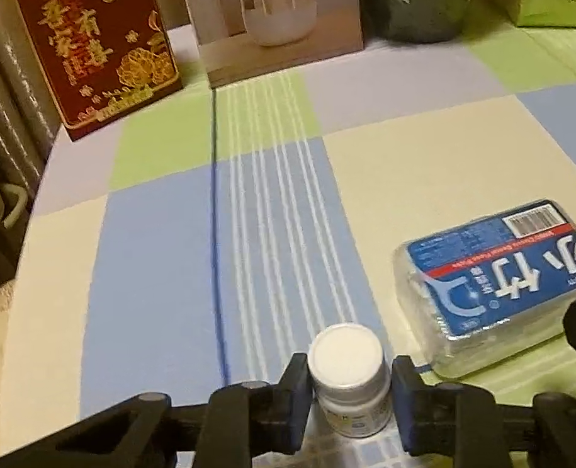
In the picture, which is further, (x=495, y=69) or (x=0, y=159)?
(x=0, y=159)

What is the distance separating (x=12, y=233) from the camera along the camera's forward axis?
3.826ft

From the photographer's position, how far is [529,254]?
0.568 feet

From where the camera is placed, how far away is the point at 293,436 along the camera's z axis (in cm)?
10.6

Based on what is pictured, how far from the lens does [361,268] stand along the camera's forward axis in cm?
22.4

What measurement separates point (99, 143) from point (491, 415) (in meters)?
0.345

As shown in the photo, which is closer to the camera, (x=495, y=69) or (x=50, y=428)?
(x=50, y=428)

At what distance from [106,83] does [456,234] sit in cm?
28.9

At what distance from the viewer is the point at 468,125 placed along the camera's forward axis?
0.286m

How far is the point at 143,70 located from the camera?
349mm

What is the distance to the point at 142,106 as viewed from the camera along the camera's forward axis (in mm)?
370

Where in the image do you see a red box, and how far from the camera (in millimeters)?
[94, 17], 299 millimeters

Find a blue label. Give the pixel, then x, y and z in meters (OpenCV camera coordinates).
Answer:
(499, 286), at (0.081, 0.020, 0.166)

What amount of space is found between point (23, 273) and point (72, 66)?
0.158 metres

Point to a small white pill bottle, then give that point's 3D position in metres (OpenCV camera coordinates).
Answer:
(350, 380), at (0.018, 0.044, 0.134)

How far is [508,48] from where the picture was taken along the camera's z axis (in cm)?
35.2

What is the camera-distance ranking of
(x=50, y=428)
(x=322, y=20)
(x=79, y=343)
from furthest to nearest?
(x=322, y=20) → (x=79, y=343) → (x=50, y=428)

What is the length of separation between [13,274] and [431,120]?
1.197 m

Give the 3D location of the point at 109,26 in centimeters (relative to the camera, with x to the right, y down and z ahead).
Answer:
(-13.7, -15.4, 30.9)

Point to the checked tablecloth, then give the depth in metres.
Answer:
[261, 204], 0.266 metres

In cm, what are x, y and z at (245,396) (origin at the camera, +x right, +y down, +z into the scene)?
(-1.0, 3.6, 10.0)
